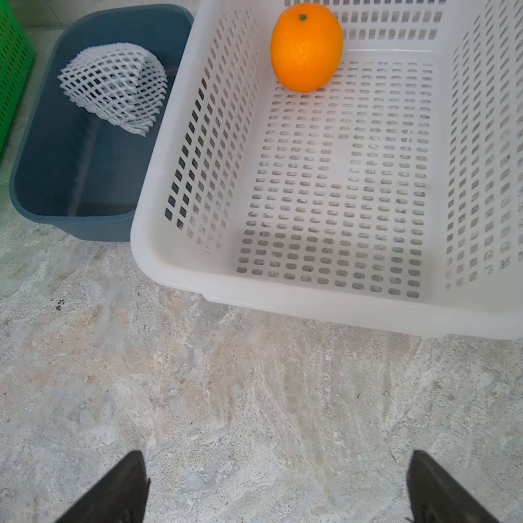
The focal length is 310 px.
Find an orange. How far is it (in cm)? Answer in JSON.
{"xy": [308, 33], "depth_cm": 30.0}
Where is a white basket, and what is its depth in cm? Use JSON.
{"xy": [372, 201], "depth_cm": 30.0}
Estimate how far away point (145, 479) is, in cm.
9.1
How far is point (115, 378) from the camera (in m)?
0.295
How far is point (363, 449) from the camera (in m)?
0.250
